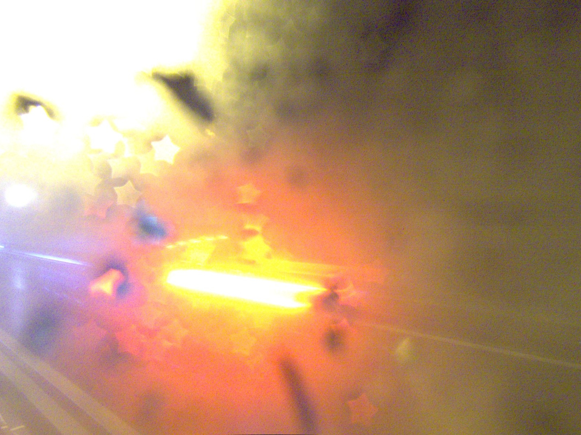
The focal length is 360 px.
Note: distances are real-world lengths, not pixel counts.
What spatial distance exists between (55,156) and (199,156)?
10.2m

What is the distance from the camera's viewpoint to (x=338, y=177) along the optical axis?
734 centimetres

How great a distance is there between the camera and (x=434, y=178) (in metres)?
6.22

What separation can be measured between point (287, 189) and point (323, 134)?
1.47 meters

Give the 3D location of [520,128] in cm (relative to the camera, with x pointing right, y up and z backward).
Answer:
(332, 126, -539)

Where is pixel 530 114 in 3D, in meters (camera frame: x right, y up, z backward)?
(3.45, 1.44, -5.36)

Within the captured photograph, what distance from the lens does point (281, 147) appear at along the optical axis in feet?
27.0

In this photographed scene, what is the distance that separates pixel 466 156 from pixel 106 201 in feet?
42.5

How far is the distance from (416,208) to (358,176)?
1.27 m

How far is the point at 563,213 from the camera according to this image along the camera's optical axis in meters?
5.13

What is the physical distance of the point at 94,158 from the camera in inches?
555

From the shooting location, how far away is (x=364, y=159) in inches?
274

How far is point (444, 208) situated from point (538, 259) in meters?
1.45

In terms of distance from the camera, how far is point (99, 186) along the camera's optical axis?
47.0 ft

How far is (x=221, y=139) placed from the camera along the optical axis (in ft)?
30.9

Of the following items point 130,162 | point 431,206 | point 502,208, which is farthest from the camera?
point 130,162

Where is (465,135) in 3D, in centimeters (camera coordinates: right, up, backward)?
(277, 127, -586)

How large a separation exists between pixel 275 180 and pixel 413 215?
334 cm

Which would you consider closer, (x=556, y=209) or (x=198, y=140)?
(x=556, y=209)

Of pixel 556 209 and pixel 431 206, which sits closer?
pixel 556 209

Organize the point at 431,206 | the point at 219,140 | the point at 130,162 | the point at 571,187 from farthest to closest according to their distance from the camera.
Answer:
1. the point at 130,162
2. the point at 219,140
3. the point at 431,206
4. the point at 571,187

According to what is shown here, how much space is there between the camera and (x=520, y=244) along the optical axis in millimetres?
5396

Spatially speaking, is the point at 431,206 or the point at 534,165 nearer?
the point at 534,165
